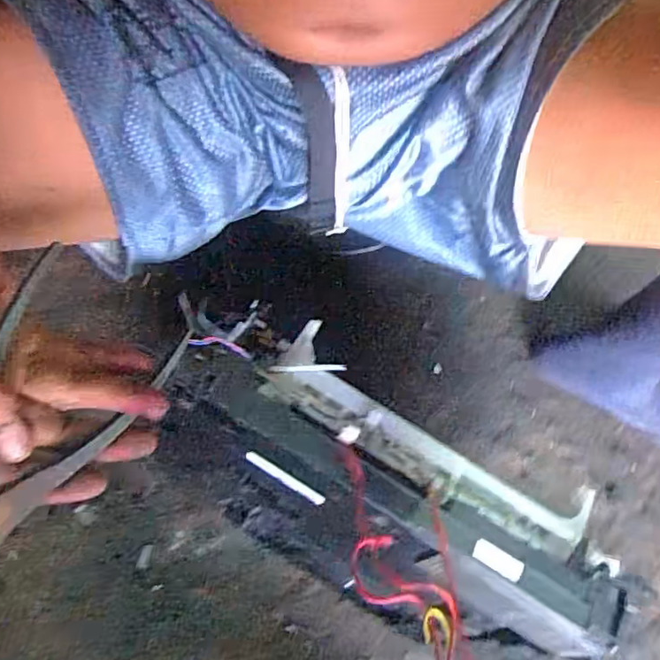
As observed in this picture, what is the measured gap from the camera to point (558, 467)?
2.309 feet

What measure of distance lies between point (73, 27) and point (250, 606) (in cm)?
61.6

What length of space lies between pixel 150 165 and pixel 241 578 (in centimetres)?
50.0

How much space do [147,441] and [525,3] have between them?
1.200 feet

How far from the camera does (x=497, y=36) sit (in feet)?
1.273

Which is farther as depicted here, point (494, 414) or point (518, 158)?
point (494, 414)

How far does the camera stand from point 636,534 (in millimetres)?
698

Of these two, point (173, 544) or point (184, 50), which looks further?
point (173, 544)

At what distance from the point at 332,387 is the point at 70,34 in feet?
0.963

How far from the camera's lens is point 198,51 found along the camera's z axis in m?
0.401

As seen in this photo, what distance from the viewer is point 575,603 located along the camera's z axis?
1.307ft

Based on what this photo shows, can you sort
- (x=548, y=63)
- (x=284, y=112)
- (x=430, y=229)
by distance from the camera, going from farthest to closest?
(x=430, y=229) → (x=284, y=112) → (x=548, y=63)

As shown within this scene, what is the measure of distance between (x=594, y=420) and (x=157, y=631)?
1.893 feet

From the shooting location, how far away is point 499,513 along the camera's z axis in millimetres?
445

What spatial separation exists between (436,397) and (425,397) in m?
0.015

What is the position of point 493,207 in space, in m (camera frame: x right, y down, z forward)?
(0.123, -0.094, 0.432)

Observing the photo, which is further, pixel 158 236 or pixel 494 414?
pixel 494 414

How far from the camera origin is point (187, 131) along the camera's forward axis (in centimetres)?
41.0

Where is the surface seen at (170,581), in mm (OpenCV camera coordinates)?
(-186, 291, 682)

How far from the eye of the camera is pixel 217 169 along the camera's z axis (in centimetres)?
44.1

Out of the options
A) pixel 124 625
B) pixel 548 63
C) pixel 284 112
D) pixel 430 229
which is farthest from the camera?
pixel 124 625

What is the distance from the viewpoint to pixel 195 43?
400 mm

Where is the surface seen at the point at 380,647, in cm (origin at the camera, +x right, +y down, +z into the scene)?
(6.0, 36.4, 67.8)
